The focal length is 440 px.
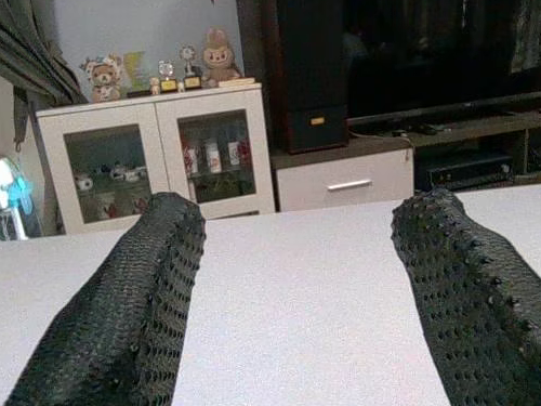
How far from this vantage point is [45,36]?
123.6 centimetres

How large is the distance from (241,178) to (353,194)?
0.324 meters

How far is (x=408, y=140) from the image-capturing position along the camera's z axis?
48.93 inches

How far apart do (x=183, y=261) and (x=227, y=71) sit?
1.298 m

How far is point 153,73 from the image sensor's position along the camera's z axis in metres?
1.296

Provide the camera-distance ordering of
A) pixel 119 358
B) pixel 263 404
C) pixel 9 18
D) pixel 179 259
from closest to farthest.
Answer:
pixel 119 358, pixel 179 259, pixel 263 404, pixel 9 18

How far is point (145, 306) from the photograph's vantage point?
0.214 ft

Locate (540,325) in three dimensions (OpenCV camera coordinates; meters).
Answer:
(0.037, 0.017, 0.061)

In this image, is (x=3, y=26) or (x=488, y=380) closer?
(x=488, y=380)

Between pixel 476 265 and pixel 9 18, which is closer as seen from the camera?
pixel 476 265

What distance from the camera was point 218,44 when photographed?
51.07 inches

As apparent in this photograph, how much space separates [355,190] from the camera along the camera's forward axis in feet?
4.127

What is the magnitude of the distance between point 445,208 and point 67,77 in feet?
4.576

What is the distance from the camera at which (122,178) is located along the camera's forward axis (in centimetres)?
119.0

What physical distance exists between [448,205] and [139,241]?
0.062 m

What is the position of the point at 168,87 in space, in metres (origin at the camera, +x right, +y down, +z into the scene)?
(-0.305, -0.347, 1.289)

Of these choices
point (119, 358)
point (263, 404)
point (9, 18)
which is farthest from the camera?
point (9, 18)

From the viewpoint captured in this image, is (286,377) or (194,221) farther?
(286,377)

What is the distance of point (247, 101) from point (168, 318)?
1.125m

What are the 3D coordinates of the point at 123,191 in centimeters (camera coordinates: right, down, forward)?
(-40.1, -3.4, 120.0)

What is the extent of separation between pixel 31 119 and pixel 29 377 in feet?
4.825

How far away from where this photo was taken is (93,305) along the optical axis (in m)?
0.063

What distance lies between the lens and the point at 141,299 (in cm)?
6.5
